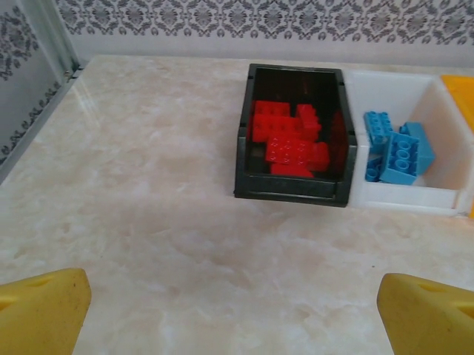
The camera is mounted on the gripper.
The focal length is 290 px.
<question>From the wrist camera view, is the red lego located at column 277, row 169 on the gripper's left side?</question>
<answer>No.</answer>
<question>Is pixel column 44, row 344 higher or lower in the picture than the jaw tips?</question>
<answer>Lower.</answer>
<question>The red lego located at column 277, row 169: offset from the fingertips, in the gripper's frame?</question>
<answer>Right by 4.8 cm, down by 6.2 cm, forward by 23.1 cm.</answer>
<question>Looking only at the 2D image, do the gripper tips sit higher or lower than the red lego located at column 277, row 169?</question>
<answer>Lower.</answer>
